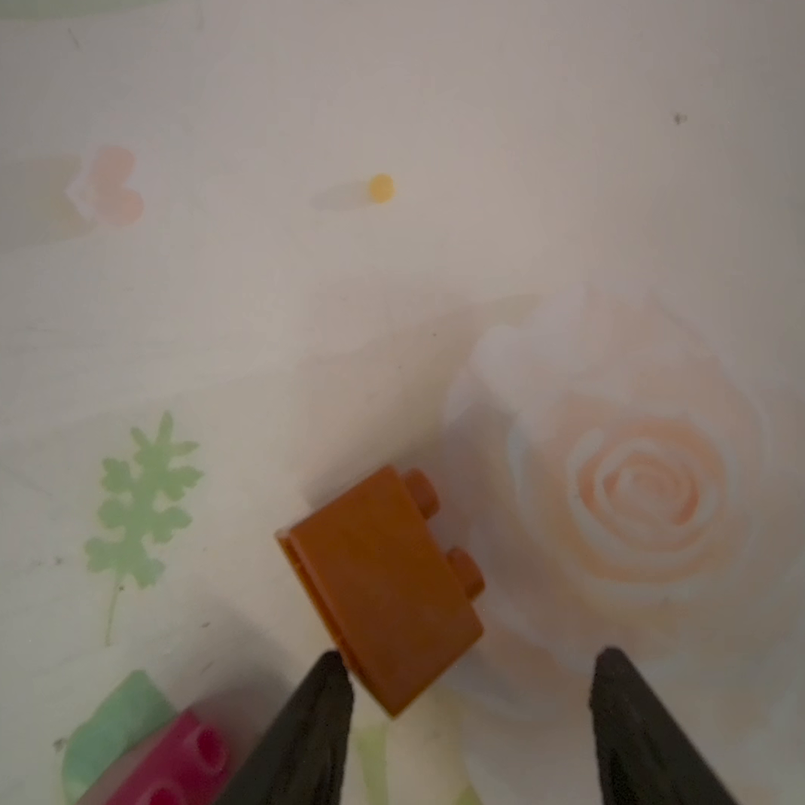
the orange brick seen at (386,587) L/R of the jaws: left
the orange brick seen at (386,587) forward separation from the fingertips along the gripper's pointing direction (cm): 0.9
